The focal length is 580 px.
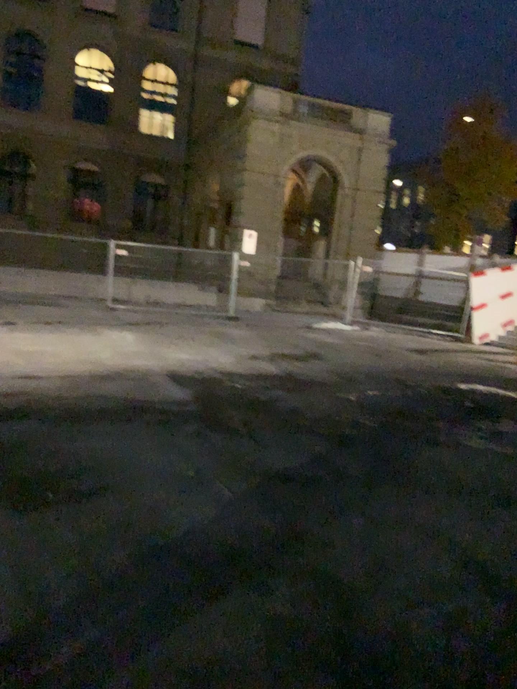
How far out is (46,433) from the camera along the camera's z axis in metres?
4.82

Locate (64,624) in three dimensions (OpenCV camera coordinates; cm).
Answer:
(-80, 119, 238)

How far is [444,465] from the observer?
4.80 metres

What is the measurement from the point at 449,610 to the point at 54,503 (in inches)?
91.8

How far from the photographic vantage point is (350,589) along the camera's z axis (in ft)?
9.22

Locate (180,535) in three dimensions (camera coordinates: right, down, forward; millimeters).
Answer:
(-434, 1119, 3250)

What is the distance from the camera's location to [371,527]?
11.6 ft

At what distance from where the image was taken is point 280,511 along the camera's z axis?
3.68 metres

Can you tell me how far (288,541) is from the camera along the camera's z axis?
3.28 m

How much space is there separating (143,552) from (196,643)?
0.79 meters

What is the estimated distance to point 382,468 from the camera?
463cm

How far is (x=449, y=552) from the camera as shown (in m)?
3.29

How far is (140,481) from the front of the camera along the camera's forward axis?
3965 mm

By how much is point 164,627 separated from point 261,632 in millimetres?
407

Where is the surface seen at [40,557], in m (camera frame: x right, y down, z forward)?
(-1.10, 1.11, 2.92)
